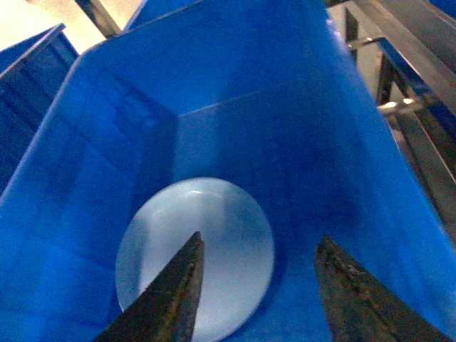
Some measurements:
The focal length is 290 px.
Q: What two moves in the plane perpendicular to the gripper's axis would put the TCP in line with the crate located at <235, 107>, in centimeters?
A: 1.1 cm left; 6.7 cm down
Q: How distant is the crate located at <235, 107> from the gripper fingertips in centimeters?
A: 40.3 cm
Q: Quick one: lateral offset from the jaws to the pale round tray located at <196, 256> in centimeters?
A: 2.0 cm left
